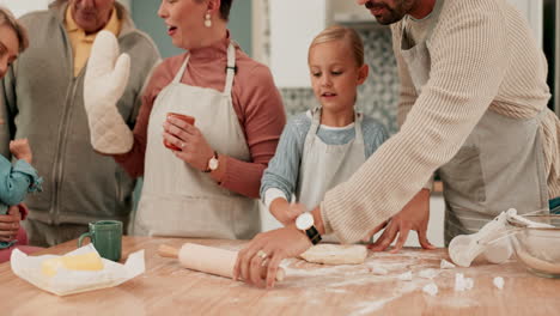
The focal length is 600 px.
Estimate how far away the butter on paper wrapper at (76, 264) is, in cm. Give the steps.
Endpoints: (42, 266), (102, 260)
Physical size ~ 12.0 cm
Size in the image = sqrt((102 - 42)**2 + (266 - 260)**2) = 60 px
Depth = focal length * physical size / size in the image = 600 * 12.0 / 60 = 120.0 cm
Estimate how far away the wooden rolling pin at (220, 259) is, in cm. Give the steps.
Endpoints: (157, 249), (284, 275)
Physical size ~ 27.7 cm
Size in the image = sqrt((284 - 157)**2 + (275 - 249)**2) = 130 px
Depth = focal length * physical size / size in the image = 600 * 27.7 / 130 = 127.8 cm
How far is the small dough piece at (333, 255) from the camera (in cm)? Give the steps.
Endpoints: (300, 255), (367, 256)
Physical size ~ 15.6 cm
Size in the image = sqrt((367 - 300)**2 + (256 - 255)**2) = 67 px
Depth = focal length * physical size / size in the image = 600 * 15.6 / 67 = 139.7 cm
